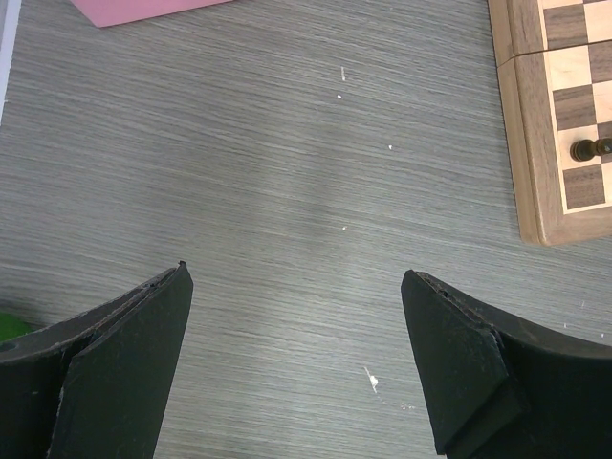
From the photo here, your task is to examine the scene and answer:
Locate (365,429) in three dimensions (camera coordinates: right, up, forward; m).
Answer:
(0.048, -0.162, 0.304)

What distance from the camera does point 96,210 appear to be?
0.927 feet

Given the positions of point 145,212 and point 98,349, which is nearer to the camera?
point 98,349

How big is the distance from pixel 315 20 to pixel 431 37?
0.09 m

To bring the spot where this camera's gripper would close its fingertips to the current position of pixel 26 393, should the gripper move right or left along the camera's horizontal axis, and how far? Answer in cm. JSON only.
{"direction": "left", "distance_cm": 4.0}

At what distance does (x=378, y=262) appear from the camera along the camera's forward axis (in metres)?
0.30

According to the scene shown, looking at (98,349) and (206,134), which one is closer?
(98,349)

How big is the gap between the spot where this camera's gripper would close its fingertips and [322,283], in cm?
14.9

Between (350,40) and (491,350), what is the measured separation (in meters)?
0.27

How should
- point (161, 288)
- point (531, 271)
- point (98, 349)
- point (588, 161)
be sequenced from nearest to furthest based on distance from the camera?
point (98, 349) → point (161, 288) → point (588, 161) → point (531, 271)

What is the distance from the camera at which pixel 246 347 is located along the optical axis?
29.5 cm

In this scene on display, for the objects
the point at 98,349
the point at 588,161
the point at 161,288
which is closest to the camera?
the point at 98,349

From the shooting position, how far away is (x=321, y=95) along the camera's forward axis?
288 millimetres

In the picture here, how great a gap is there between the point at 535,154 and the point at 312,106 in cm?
17.0

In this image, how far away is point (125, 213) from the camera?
11.17 inches

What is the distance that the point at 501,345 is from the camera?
7.8 cm

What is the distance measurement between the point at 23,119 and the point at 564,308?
451 mm

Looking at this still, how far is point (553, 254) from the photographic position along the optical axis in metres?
0.31

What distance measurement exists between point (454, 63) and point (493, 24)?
42 mm

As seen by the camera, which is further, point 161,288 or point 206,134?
point 206,134

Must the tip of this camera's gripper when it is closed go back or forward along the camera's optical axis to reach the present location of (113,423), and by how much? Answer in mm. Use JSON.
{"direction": "back", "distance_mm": 64}

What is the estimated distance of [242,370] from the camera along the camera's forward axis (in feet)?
0.97

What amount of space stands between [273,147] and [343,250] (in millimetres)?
96

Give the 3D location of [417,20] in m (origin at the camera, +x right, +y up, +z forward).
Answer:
(0.086, 0.164, 0.290)

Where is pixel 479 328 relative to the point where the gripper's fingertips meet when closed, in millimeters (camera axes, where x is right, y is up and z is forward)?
(44, -4, -62)

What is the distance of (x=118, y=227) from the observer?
0.28 m

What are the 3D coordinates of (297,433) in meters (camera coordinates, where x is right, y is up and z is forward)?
(-0.007, -0.163, 0.301)
